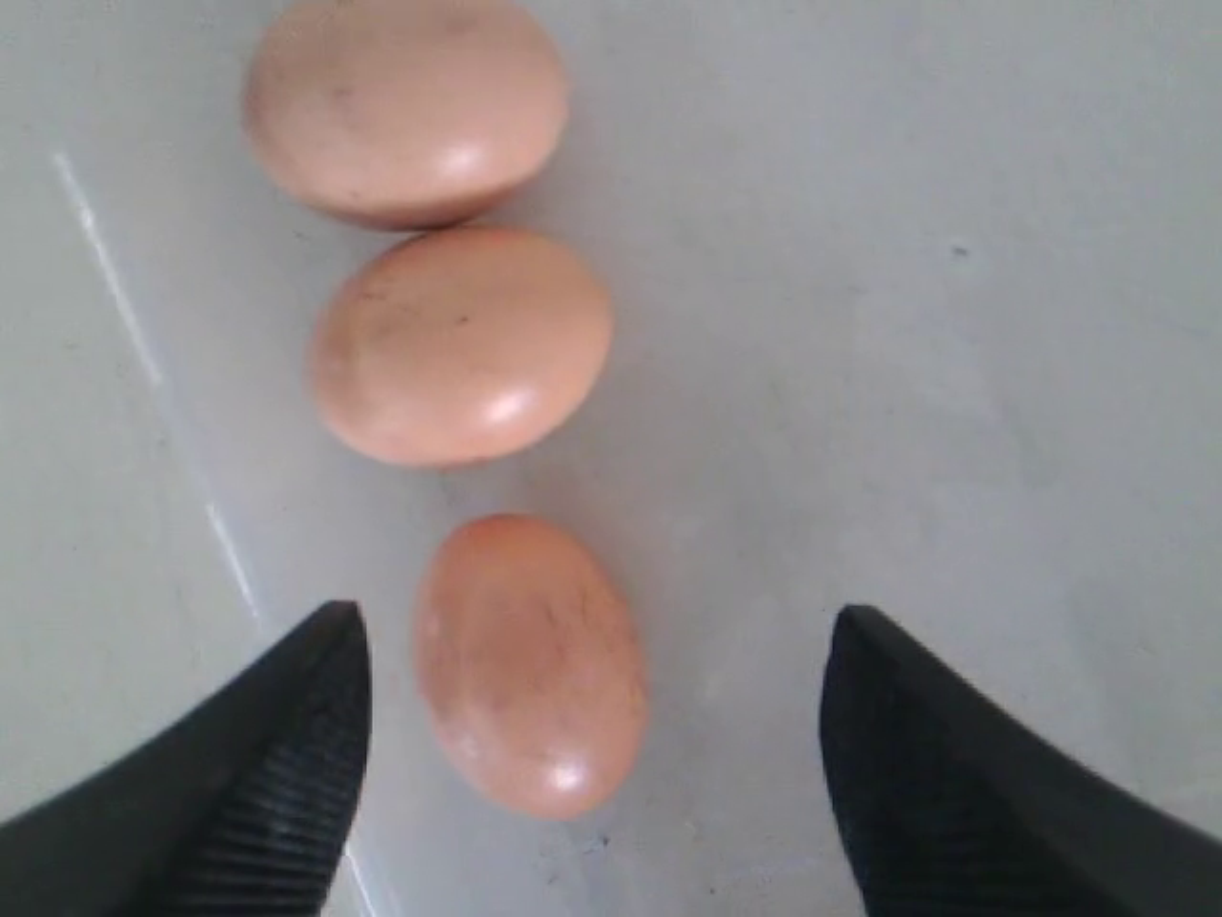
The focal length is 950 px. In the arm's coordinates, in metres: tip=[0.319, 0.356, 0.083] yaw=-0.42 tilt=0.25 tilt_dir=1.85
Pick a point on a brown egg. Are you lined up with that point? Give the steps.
Brown egg: pixel (527, 650)
Where the gripper would land: (655, 518)
Offset right in the picture: about -0.017 m
Offset up in the picture: about -0.013 m
Picture right, in the arm's axes = (cos(yaw), sin(yaw)) = (cos(-0.42), sin(-0.42)) = (0.913, -0.408)
Picture up, in the arm's axes = (-sin(yaw), cos(yaw)) = (0.408, 0.913)
Move = offset right * picture right + offset up * picture up = -0.017 * (0.913, -0.408) + (-0.013) * (0.408, 0.913) = (-0.021, -0.005) m
Target = tip + move = (0.319, 0.356) + (-0.021, -0.005) = (0.298, 0.351) m
Length of the move = sqrt((-0.021)^2 + (-0.005)^2) = 0.022 m
Lined up (within 0.02 m)? 0.022 >= 0.02, so no
